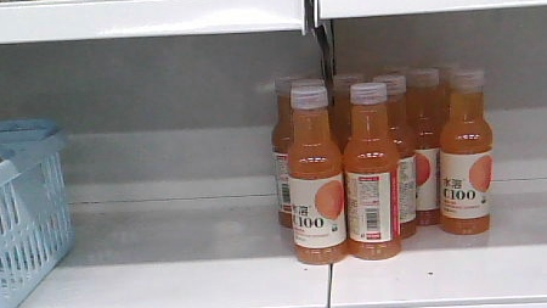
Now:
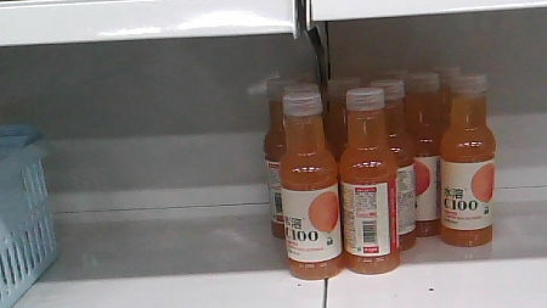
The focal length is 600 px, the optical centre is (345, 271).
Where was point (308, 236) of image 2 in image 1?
[314, 223]
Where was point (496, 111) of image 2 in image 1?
[494, 105]
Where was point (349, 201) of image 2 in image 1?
[353, 190]
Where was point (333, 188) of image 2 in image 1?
[338, 177]
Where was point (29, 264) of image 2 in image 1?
[48, 251]
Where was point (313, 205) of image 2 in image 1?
[318, 193]
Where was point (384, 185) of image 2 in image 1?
[386, 175]
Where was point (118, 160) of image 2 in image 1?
[132, 152]
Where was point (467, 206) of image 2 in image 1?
[465, 195]
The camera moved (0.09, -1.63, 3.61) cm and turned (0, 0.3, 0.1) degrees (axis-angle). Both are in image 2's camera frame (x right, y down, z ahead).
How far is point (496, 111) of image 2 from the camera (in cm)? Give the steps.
In image 1: (494, 105)
Lens distortion: small
Without the rotation = (494, 105) rotated by (0, -0.3, -0.1) degrees = (490, 105)
Disparity in x = 490 - 496 = -6 px, too small to triangulate
Depth: about 82.5 cm
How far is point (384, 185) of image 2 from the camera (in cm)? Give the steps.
In image 1: (386, 175)
Lens distortion: small
Without the rotation = (386, 175) rotated by (0, -0.3, -0.1) degrees = (383, 175)
Disparity in y = 175 - 185 = -10 px
Pixels from centre = 175 - 271 = -96 px
Depth = (focal length * move down - pixels from centre * move ahead) / disparity = (600 * (-1.63) - (-96) * 3.61) / (-10) = (-978 - (-346.56)) / (-10) = -631.44 / (-10) = 63.1 cm
